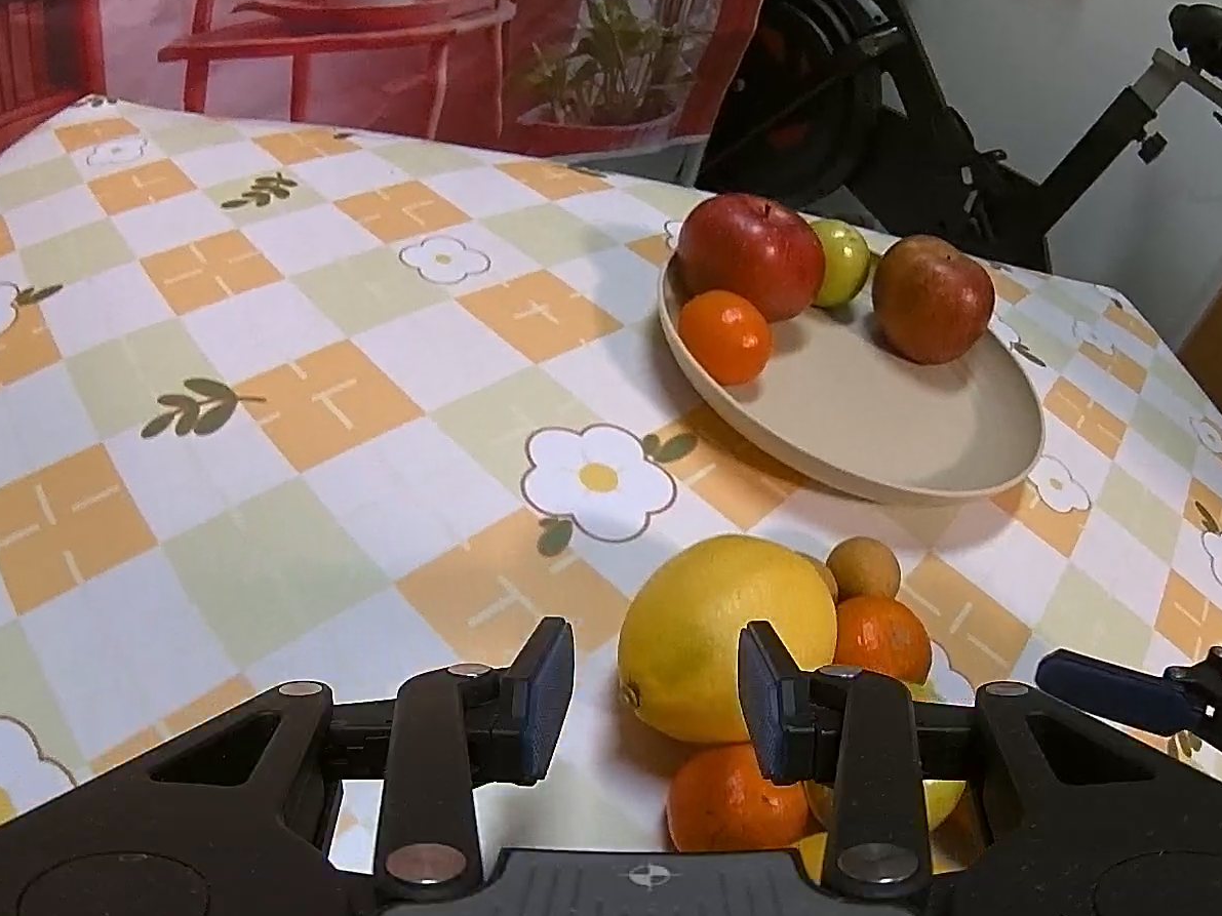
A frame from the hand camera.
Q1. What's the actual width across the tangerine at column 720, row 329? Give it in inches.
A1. 1.6 inches

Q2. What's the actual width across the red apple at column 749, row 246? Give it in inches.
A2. 2.6 inches

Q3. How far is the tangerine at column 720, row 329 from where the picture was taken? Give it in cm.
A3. 30.9 centimeters

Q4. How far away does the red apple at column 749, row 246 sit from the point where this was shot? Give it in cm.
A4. 32.0 centimeters

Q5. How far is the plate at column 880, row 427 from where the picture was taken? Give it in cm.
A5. 33.6 centimeters

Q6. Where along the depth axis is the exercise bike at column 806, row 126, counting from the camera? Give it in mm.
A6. 1283 millimeters

